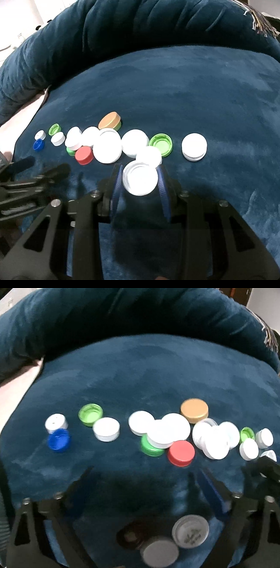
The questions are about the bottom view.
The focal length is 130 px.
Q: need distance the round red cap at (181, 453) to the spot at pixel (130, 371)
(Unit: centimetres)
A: 18.7 cm.
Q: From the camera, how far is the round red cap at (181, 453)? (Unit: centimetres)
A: 13.3 cm.
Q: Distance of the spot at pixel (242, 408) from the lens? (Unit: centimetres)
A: 19.6 cm.
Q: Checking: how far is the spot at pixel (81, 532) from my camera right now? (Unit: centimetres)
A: 9.9 cm.
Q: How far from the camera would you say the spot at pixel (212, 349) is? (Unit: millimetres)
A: 339 mm.
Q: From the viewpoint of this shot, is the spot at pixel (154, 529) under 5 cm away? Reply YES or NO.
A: NO.
